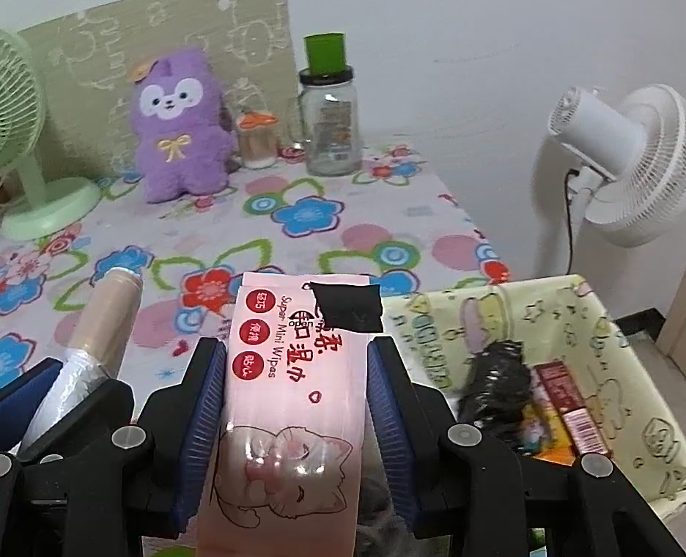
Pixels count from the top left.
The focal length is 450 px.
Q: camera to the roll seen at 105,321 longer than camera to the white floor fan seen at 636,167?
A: Nope.
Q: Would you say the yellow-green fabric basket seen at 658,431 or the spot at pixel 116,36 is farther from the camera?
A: The spot at pixel 116,36.
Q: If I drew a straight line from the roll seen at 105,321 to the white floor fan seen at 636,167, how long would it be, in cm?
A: 73.7 centimetres.
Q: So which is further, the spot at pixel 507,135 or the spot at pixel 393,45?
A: The spot at pixel 507,135.
